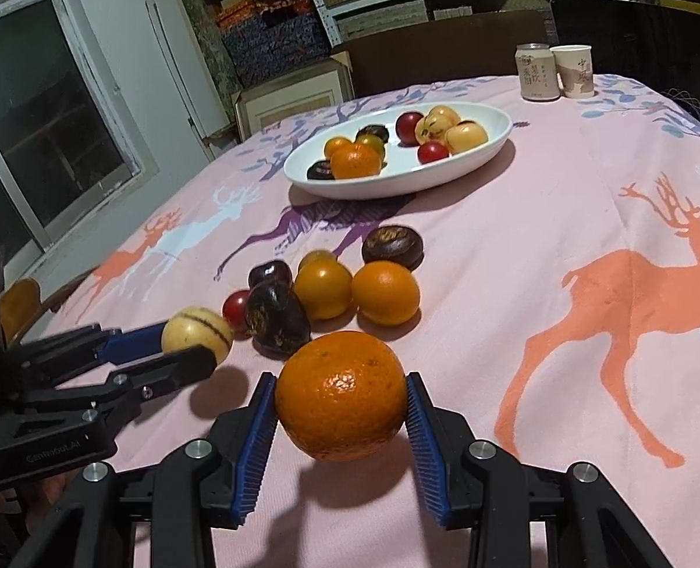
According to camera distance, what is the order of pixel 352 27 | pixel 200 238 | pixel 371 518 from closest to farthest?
pixel 371 518, pixel 200 238, pixel 352 27

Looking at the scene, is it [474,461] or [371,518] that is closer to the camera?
[474,461]

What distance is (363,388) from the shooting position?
102 millimetres

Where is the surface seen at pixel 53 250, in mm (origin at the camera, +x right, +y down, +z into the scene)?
(-1083, -131, 974)

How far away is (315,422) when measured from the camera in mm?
99

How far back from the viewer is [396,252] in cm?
23.0

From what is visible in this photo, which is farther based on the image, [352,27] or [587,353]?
[352,27]

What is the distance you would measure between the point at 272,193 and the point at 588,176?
13.87 inches

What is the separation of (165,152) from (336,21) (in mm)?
953

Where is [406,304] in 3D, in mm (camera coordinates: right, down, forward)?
(30, 11, 190)

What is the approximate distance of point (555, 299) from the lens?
17.3cm

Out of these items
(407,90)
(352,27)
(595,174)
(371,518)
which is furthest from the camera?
(352,27)

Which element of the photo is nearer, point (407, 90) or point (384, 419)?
point (384, 419)

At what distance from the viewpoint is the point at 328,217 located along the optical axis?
13.06 inches

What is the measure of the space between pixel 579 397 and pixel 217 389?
7.82 inches

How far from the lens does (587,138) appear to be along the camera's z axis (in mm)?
308

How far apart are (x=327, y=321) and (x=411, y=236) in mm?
79

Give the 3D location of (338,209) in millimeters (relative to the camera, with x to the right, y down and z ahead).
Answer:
(-10, -72, 339)

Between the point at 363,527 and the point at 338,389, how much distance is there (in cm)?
6.5

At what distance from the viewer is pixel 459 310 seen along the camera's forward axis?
194 mm

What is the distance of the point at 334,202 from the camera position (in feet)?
1.154

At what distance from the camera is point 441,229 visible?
0.855ft

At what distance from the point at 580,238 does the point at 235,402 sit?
0.239 metres
